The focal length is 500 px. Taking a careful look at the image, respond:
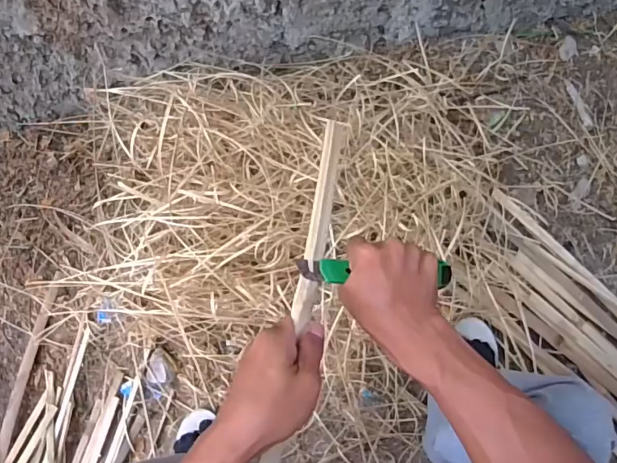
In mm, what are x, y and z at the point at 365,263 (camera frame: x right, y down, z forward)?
(49, 27, 427)

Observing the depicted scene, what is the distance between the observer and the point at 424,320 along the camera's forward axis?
419mm

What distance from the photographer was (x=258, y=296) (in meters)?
0.791

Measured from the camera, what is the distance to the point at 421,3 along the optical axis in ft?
3.061

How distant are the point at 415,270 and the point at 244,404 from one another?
18.6 cm

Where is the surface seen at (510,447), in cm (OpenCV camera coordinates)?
(15.8, 17.0, 34.1)

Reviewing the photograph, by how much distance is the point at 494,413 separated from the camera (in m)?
0.360

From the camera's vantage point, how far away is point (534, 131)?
1004 millimetres

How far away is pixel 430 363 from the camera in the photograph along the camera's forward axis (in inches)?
15.78

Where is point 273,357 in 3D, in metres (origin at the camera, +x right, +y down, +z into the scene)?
(-0.025, 0.094, 0.367)

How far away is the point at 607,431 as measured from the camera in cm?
37.9

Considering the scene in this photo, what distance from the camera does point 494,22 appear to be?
102.4 cm

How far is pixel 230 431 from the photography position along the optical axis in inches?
13.14
